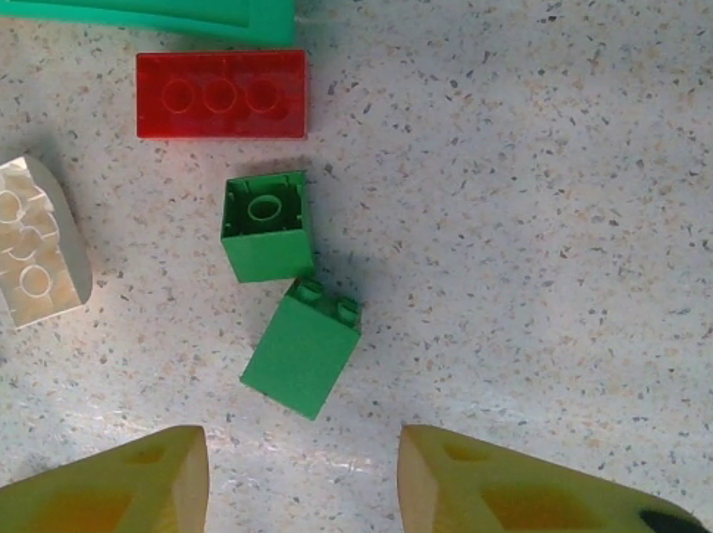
<question>To avoid crossing, the arm entering from the image's right edge should take which object, the long red lego at 205,94 or the green lego at 312,336?
[A] the green lego [B] the long red lego</question>
<answer>A</answer>
<question>Which side of the long red lego at 205,94 is the green lego at 312,336 not on, right or left?
[A] left [B] right</question>
<answer>A</answer>
